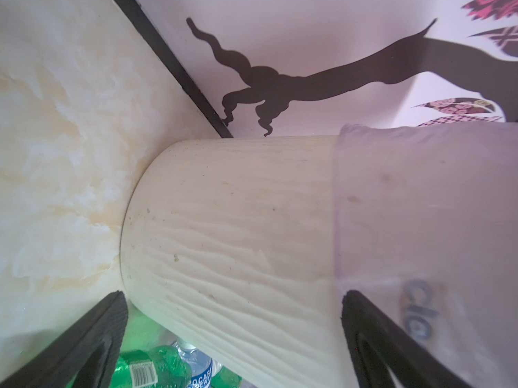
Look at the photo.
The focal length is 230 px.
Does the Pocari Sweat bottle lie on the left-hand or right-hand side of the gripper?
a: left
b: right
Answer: a
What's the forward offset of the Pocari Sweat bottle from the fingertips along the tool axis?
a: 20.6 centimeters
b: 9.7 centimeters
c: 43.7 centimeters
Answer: b
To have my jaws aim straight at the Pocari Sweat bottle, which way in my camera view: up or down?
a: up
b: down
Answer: b
